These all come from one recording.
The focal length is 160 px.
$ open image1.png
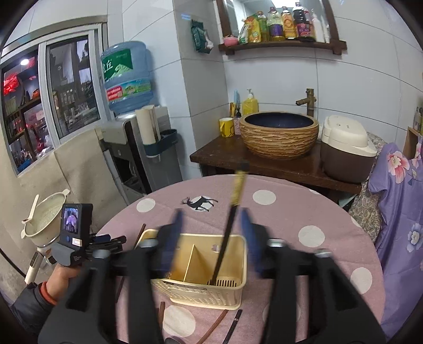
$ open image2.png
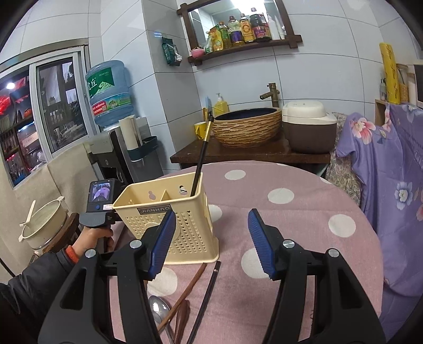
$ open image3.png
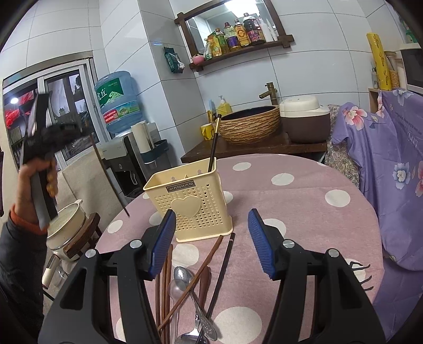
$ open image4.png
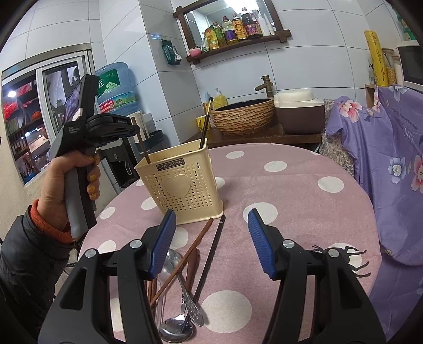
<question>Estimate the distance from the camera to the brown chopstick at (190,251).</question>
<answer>approximately 25.9 cm</answer>
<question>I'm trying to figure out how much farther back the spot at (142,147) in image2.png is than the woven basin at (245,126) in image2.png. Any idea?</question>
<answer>approximately 12.3 cm</answer>
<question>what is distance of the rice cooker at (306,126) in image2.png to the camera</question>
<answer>approximately 48.7 cm</answer>
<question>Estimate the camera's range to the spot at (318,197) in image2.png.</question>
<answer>approximately 33.8 cm</answer>
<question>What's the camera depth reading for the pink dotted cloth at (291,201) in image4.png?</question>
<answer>approximately 31.0 cm</answer>
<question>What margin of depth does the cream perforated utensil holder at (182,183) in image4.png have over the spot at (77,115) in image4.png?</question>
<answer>approximately 16.0 cm</answer>
